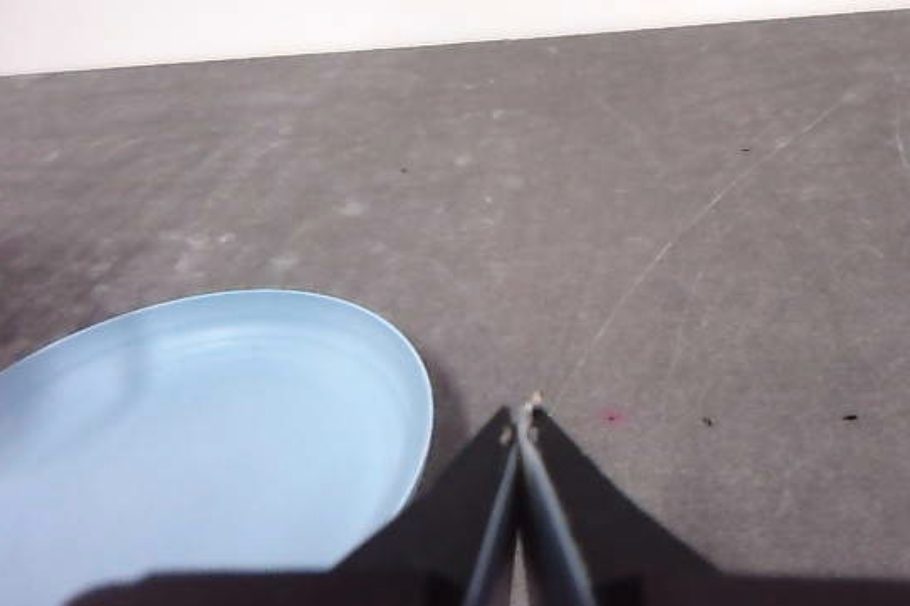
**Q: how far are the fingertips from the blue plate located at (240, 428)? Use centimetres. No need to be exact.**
From the fingertips, the distance to the blue plate located at (240, 428) comes to 21 centimetres.

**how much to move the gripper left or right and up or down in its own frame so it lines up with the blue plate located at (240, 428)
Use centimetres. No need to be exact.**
The sideways and vertical offset from the gripper's axis to the blue plate located at (240, 428) is 11 centimetres to the left and 10 centimetres down.

